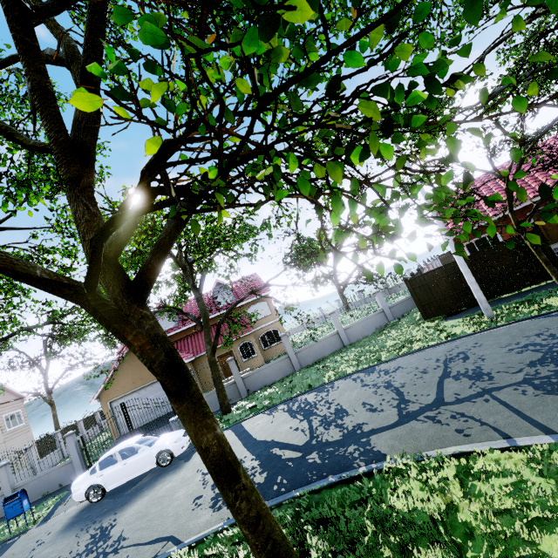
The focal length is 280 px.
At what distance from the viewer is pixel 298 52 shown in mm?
1883

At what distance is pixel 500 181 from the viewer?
19219mm

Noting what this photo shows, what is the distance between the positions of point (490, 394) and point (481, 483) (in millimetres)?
2840

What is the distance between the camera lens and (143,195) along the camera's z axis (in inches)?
144

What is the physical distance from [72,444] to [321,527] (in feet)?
55.5

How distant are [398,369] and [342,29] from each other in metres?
10.7

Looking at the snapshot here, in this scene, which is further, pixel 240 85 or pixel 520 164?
pixel 520 164

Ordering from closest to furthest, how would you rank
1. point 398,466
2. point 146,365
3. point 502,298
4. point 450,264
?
point 146,365
point 398,466
point 502,298
point 450,264

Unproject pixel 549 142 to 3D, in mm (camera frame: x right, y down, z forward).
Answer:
(18390, -9269, 18953)

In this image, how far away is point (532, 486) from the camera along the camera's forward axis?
3889mm

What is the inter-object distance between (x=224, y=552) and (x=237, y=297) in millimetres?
24176

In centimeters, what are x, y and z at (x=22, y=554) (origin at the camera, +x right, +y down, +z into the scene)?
(-843, 906, 916)

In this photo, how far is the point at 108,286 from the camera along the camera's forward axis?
155 inches

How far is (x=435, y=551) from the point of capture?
358cm

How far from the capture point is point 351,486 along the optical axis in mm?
5305

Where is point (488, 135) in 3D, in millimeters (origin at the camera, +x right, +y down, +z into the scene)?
(1927, -1318, 2564)

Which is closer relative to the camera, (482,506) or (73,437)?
(482,506)

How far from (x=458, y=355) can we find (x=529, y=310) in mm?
3519

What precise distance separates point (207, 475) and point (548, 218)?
34.3ft

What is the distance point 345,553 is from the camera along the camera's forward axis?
405 centimetres

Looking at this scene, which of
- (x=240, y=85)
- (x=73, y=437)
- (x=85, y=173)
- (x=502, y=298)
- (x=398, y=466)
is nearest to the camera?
(x=240, y=85)

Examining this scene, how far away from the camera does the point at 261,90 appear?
7.43ft

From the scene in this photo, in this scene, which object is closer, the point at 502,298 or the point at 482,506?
the point at 482,506
